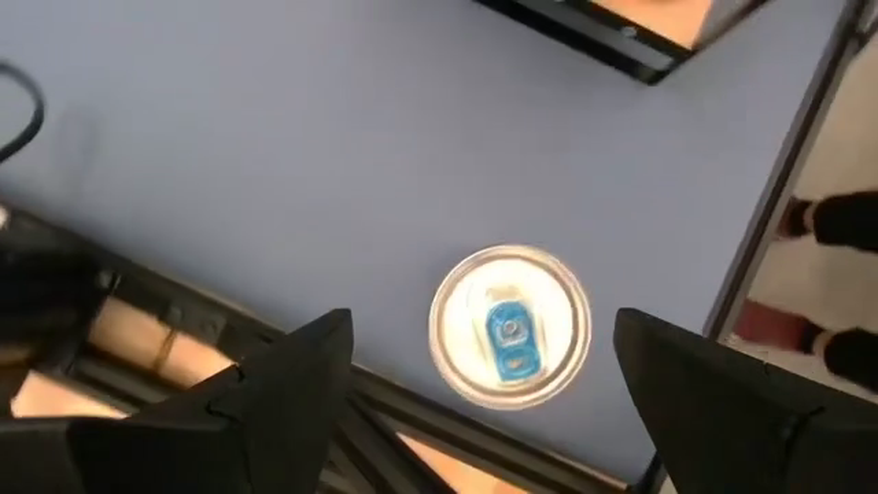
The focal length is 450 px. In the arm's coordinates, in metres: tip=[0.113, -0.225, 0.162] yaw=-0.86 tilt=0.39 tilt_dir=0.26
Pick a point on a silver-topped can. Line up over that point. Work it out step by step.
Silver-topped can: at (511, 327)
Where the gripper would land: (412, 282)
Gap right in the picture ≈ 0.061 m
Gap up in the picture ≈ -0.027 m
Picture right, in the arm's axes = (cos(yaw), sin(yaw)) = (cos(-0.86), sin(-0.86)) = (0.652, -0.758)
Picture up, in the arm's axes = (-sin(yaw), cos(yaw)) = (0.758, 0.652)
Move = gap right · picture right + gap up · picture up = 0.061 · (0.652, -0.758) + (-0.027) · (0.758, 0.652) = (0.019, -0.064) m
Goal = tip + move = (0.113, -0.225) + (0.019, -0.064) = (0.132, -0.289) m
Distance to move = √(0.019² + (-0.064)²) = 0.067 m
Lined up before moving (within 0.02 m)? 0.067 ≥ 0.02, so no
